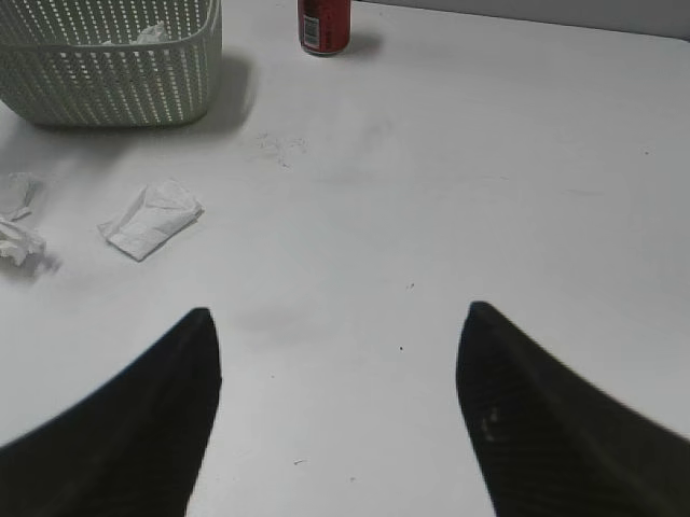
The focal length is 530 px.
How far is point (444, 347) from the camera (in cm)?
35.7
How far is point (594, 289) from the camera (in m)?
0.388
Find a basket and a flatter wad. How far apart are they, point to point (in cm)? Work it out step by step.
Basket: at (120, 75), depth ≈ 42.7 cm
Flatter wad: at (152, 219), depth ≈ 40.4 cm
Difference in the image plane ≈ 12.1 cm
Depth difference = 42.7 − 40.4 = 2.3 cm
Distance = √(difference in the image plane² + depth difference²) = √(12.1² + 2.3²) = 12.3 cm
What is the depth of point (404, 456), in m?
0.312
